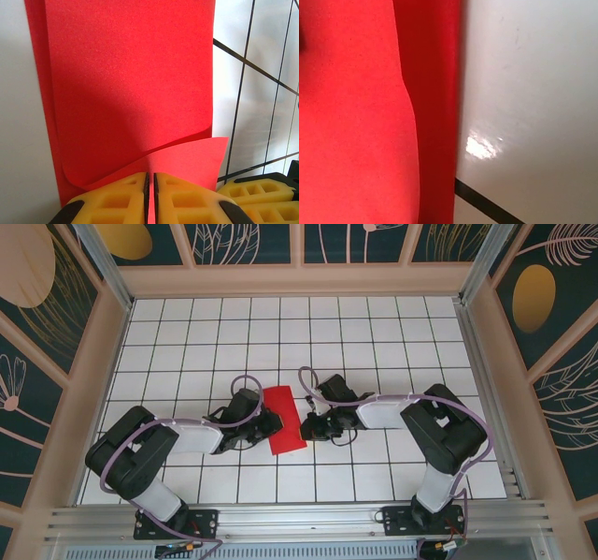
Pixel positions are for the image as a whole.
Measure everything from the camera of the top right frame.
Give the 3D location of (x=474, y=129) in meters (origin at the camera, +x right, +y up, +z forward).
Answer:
(0.005, -0.004, 0.077)

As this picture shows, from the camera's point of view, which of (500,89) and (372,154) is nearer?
(500,89)

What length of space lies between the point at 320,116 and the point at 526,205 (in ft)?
0.214

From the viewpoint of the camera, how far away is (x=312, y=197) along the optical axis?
0.391 feet

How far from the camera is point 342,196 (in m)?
0.108

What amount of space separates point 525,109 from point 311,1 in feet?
0.213

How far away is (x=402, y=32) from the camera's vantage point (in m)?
0.079

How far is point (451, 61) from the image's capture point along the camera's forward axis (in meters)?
0.075

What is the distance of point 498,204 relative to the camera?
7.7cm

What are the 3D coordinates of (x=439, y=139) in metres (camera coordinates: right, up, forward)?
(-0.002, -0.006, 0.081)

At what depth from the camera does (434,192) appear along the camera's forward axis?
8.5 centimetres

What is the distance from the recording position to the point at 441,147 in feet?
0.265

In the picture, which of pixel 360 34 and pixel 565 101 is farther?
pixel 360 34

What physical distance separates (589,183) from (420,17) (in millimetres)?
47

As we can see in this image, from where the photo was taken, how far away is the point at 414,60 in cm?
7.9

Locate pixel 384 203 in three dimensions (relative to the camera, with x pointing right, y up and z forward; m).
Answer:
(-0.018, -0.025, 0.095)

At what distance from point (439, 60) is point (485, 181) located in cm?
2.8

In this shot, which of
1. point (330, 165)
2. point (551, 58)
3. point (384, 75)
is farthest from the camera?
point (330, 165)

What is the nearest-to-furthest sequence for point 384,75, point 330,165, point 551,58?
1. point 551,58
2. point 384,75
3. point 330,165

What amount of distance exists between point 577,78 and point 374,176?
0.059m

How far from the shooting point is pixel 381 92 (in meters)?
0.087
